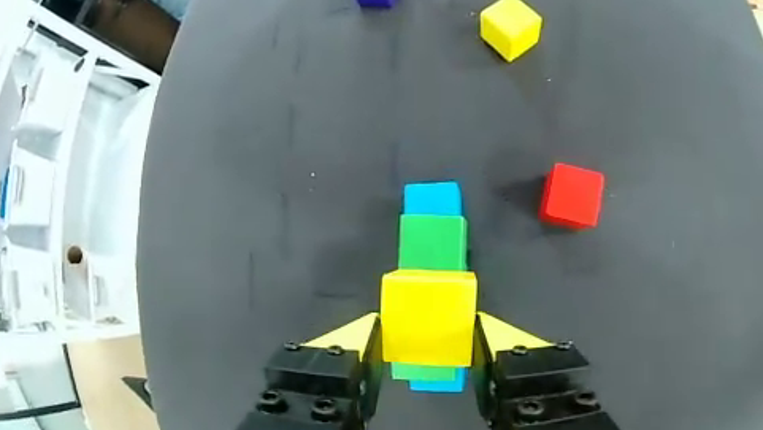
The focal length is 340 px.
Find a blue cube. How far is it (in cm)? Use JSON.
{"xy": [430, 199], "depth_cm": 18.7}
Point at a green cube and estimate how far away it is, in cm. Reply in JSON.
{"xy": [433, 240], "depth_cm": 15.3}
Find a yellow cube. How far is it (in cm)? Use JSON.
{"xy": [427, 307], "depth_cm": 10.4}
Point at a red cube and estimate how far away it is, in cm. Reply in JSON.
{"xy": [571, 203], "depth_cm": 17.3}
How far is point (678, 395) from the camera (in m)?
0.160
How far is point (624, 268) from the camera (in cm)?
18.8
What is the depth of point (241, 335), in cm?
22.5
